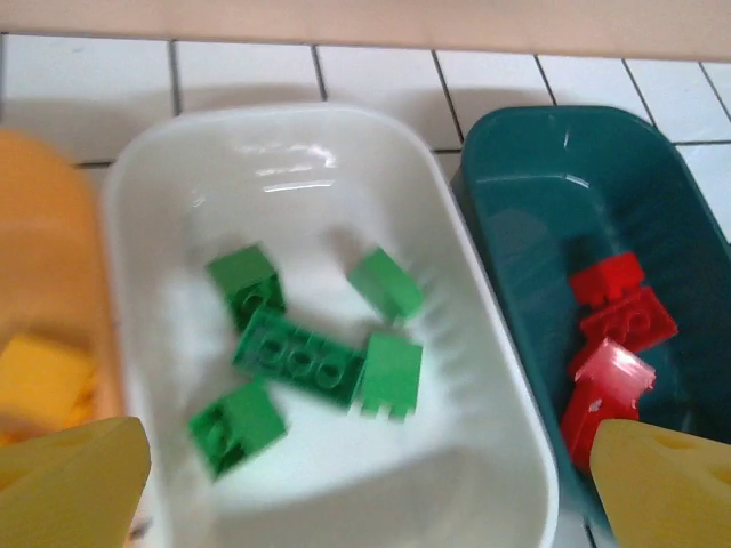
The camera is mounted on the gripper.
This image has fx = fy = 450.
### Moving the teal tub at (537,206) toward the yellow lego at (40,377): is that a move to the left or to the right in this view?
left

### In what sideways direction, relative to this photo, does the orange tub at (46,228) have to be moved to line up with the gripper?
right

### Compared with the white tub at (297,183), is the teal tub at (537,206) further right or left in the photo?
right

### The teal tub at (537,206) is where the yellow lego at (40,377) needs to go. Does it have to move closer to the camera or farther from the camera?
farther

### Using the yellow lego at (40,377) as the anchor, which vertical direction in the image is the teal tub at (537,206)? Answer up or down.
up

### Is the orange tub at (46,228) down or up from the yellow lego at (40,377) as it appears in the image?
up

